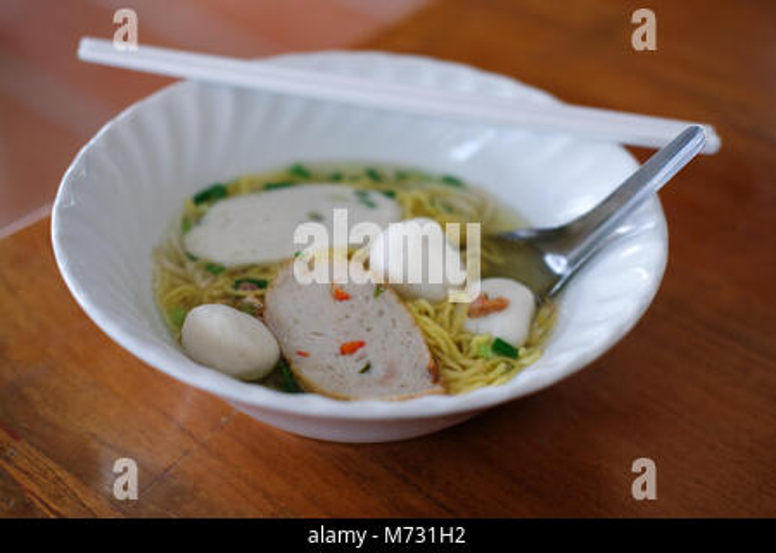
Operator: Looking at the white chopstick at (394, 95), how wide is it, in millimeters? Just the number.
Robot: 7
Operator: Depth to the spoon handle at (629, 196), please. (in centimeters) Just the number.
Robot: 35.9
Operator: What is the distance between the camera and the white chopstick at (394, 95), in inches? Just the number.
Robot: 15.7
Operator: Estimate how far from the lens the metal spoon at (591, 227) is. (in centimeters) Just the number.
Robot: 36.4
